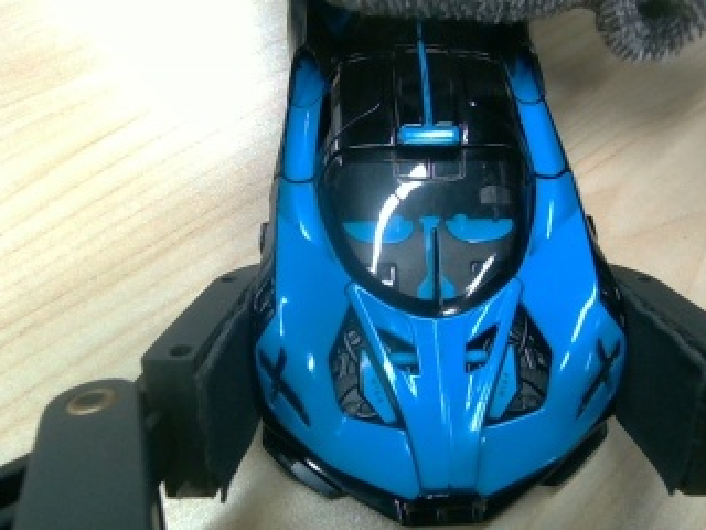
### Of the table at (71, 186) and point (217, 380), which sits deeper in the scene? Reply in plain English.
My answer is the table at (71, 186).

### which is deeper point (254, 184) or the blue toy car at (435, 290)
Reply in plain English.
Point (254, 184) sits farther back.

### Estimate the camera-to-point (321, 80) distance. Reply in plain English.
3.9in or so.

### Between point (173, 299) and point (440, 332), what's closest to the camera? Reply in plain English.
Point (440, 332), by the look of it.

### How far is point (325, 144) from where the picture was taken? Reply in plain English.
Approximately 3.6in.

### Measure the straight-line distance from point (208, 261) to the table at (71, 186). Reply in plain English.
Roughly 1.9in in a straight line.

